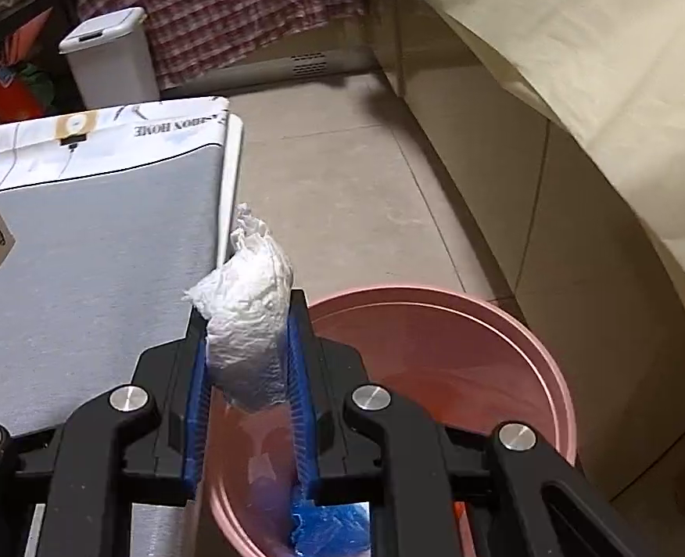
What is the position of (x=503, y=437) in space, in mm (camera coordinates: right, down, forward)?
(27, 27, 74)

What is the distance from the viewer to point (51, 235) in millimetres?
405

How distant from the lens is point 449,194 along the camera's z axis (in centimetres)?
91.8

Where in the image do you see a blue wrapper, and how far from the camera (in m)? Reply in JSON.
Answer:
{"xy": [324, 530], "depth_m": 0.374}

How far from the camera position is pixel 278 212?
924mm

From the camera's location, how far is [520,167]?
51.2cm

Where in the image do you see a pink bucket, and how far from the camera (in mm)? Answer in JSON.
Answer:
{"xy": [507, 343], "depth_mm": 358}

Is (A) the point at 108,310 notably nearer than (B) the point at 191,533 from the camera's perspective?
No

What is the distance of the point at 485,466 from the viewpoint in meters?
0.074

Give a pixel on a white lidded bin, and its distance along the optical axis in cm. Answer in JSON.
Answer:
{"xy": [111, 55], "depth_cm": 95.3}

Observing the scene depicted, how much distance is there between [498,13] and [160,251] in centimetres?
34.0

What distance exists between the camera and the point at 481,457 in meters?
0.077

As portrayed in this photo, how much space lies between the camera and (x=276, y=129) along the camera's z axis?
3.769 ft

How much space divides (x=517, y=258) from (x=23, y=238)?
1.836 ft

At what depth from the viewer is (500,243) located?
0.622 metres

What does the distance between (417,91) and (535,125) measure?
498mm

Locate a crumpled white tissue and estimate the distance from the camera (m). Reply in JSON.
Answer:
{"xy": [248, 312], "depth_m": 0.110}

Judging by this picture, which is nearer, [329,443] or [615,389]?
[329,443]

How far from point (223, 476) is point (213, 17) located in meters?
1.207

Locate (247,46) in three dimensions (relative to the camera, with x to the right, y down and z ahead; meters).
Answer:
(-0.251, -0.641, 1.202)
